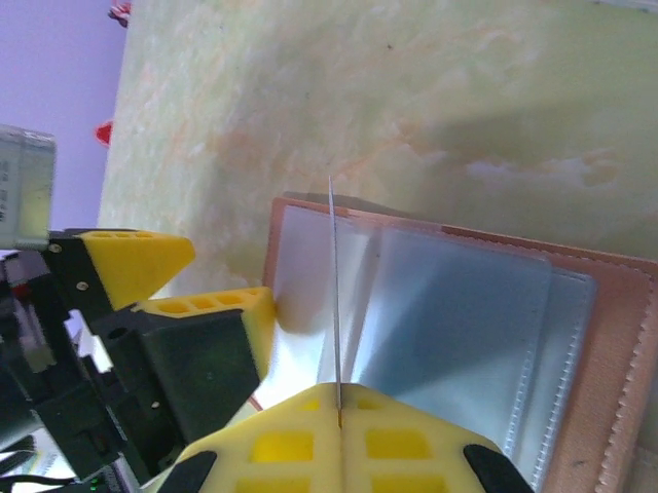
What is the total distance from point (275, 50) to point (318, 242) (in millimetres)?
125

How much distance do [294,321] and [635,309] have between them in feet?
0.42

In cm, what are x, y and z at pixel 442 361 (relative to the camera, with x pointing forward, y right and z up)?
(12.4, 3.4, -3.5)

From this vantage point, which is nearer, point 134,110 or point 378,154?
point 378,154

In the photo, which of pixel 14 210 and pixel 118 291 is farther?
pixel 118 291

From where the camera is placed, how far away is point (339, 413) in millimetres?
75

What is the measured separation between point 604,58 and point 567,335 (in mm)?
72

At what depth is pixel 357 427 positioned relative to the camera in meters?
0.07

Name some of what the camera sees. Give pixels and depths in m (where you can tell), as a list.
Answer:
- clear sleeves (464, 318)
- open card holder (607, 339): 0.094 m

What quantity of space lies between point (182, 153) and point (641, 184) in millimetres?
304

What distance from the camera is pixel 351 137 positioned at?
172 millimetres

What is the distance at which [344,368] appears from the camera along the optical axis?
155mm

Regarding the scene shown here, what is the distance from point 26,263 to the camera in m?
0.18

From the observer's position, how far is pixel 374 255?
5.91 inches

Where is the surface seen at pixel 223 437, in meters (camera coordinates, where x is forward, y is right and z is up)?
(0.068, -0.019, -0.033)

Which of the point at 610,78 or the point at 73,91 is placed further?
the point at 73,91

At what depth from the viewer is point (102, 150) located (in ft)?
1.91

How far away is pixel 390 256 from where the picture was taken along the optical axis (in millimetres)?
144
